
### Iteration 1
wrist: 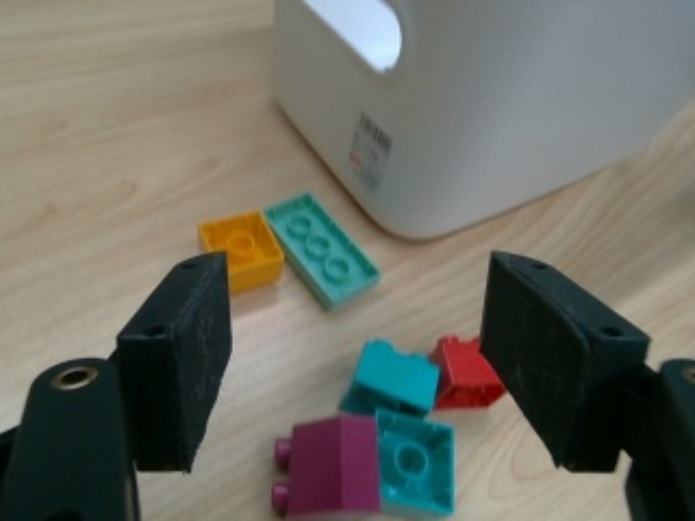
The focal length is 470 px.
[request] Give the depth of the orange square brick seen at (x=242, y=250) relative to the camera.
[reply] Looks like 22.4 cm.
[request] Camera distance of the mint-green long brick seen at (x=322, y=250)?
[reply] I'd say 24.5 cm.
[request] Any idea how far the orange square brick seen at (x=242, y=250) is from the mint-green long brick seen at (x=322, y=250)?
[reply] 4.3 cm

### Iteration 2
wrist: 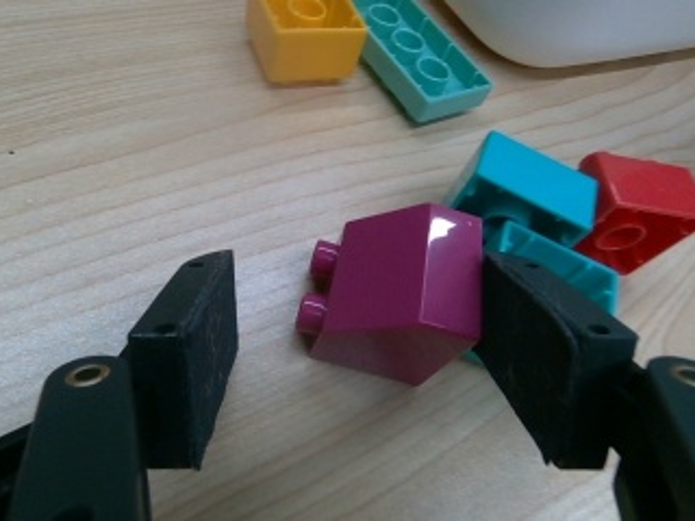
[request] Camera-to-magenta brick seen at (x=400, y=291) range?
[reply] Approximately 8.7 cm.
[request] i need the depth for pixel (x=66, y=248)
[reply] Somewhere near 11.2 cm.
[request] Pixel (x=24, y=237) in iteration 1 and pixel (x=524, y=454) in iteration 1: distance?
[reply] I'd say 25.3 cm.
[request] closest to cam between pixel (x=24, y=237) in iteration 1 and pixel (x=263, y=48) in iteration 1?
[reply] Pixel (x=24, y=237) in iteration 1 is closer.

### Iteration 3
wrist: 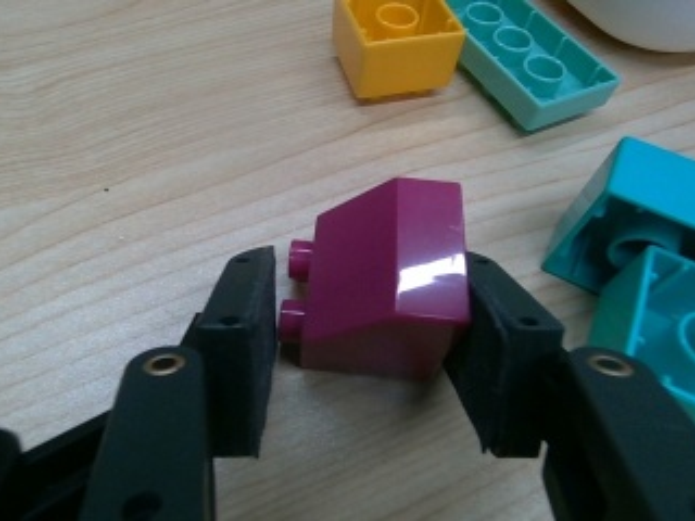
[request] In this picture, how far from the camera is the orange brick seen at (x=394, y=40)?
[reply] 13.4 cm or so.
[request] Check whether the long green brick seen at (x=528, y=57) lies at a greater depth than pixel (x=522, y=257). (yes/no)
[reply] Yes.
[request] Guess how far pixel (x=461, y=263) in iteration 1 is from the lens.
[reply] It's 27.1 cm away.

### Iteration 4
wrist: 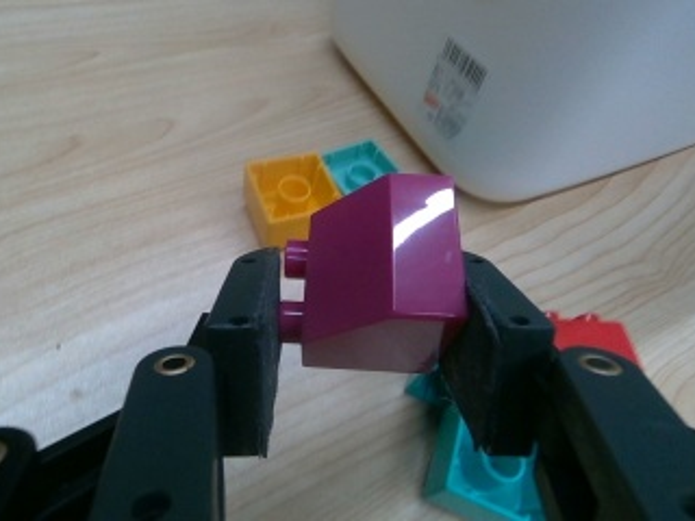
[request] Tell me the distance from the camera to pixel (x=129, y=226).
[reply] It's roughly 18.2 cm from the lens.
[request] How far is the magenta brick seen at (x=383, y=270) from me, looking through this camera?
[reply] 8.8 cm, roughly.
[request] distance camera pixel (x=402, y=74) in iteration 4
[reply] The depth is 22.3 cm.
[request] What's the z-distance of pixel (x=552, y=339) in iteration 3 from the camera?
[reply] Around 7.0 cm.
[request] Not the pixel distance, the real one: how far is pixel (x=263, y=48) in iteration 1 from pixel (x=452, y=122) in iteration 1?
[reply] They're about 22.3 cm apart.
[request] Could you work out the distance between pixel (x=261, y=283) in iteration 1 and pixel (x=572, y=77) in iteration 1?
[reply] The distance is about 16.0 cm.
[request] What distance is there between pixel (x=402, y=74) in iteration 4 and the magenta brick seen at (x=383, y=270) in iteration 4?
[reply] My estimate is 16.3 cm.
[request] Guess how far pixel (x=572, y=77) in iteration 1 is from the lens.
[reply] 19.7 cm.
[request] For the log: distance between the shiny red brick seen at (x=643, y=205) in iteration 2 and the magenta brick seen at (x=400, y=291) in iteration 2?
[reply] About 8.3 cm apart.
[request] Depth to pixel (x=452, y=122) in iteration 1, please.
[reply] 19.7 cm, roughly.
